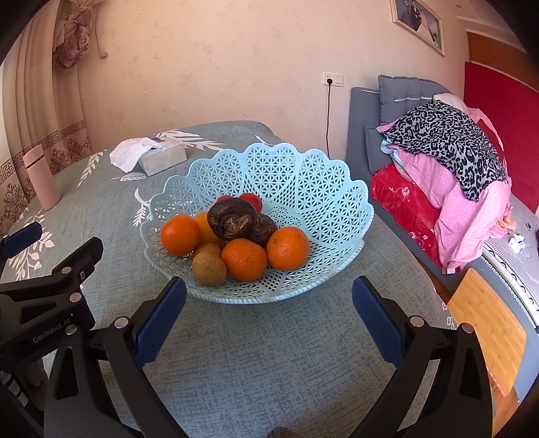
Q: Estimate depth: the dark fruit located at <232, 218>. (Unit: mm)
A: Maybe 166 mm.
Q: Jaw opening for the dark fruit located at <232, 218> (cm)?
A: Something like 4.1 cm.
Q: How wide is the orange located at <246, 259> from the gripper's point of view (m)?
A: 0.038 m
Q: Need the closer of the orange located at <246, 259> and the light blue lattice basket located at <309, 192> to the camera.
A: The orange, by the look of it.
